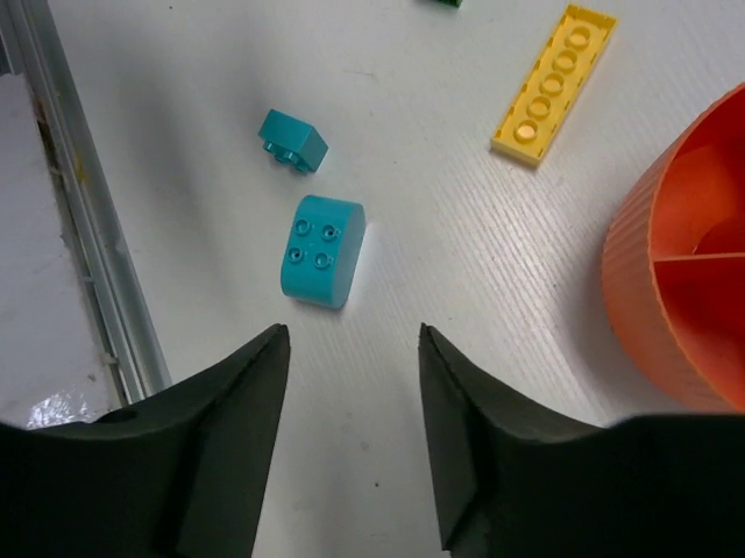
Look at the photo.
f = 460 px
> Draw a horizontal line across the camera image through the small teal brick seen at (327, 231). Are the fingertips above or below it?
Below.
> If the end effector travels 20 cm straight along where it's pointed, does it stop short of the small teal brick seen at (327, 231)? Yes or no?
No.
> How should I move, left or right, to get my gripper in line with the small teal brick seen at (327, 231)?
left
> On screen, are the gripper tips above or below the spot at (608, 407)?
Above.
